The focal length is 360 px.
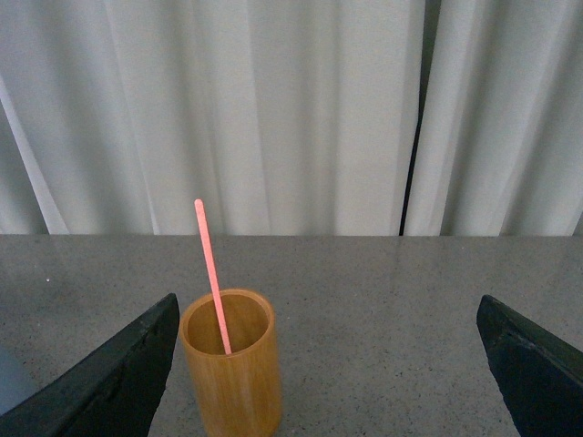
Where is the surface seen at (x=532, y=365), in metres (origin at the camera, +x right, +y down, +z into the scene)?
(0.053, 0.032, 0.079)

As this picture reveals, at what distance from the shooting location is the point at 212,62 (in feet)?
1.728

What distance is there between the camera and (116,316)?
1.597 ft

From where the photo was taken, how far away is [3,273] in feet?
1.875

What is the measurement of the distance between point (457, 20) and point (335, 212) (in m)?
0.335

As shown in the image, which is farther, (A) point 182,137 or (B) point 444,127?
(A) point 182,137

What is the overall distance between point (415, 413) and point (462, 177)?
417 mm

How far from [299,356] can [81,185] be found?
19.08 inches

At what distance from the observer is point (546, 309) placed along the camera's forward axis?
1.611ft

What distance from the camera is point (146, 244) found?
2.078 feet

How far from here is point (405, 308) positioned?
491 millimetres

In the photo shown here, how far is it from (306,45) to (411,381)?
46.5 cm

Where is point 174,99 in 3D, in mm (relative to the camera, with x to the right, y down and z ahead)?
(-180, -189, 553)

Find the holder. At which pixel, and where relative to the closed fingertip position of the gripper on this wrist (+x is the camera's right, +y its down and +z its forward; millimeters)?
[232,377], offset (-53, 96, 176)

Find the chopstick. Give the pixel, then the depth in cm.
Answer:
(210,264), 31.4 cm

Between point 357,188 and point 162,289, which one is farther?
point 357,188

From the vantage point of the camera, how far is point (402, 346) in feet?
1.430

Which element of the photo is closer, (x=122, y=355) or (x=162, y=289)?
(x=122, y=355)

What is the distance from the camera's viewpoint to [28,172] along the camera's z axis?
60.1cm
